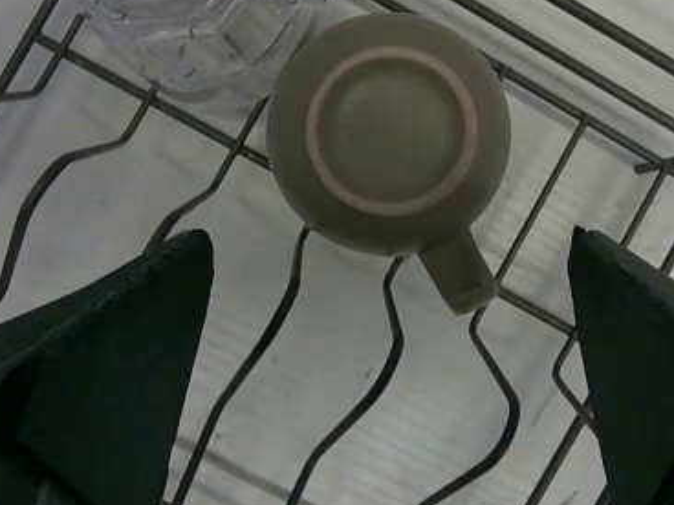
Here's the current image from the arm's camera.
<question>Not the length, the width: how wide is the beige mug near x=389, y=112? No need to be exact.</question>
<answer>roughly 6 cm</answer>
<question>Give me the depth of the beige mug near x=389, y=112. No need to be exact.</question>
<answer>roughly 17 cm</answer>
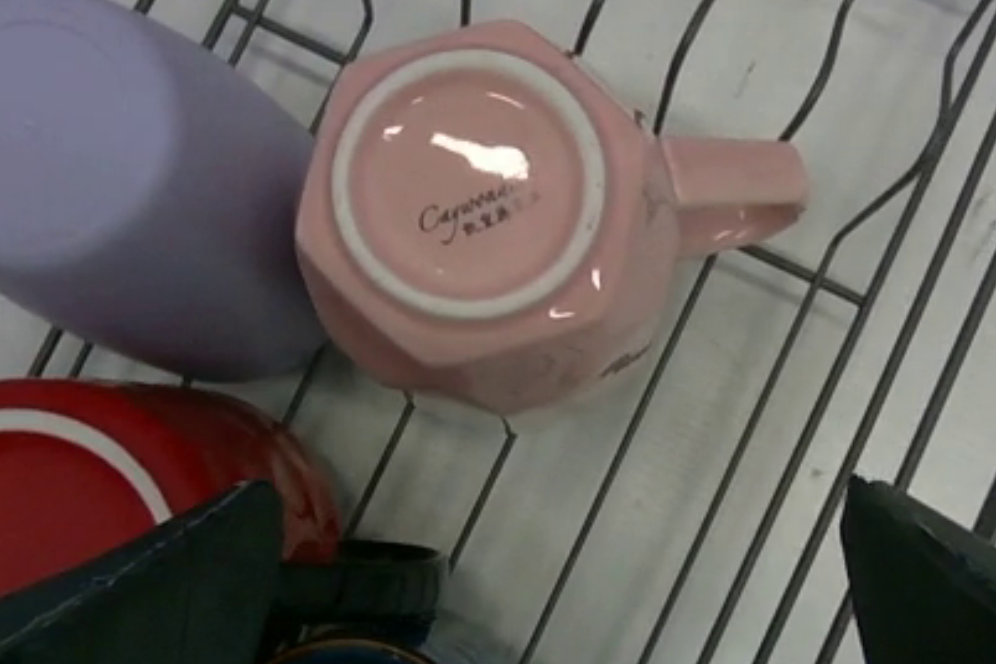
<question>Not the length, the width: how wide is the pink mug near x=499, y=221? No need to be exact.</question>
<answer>roughly 7 cm</answer>
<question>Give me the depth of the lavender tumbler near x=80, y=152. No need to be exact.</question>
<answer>roughly 17 cm</answer>
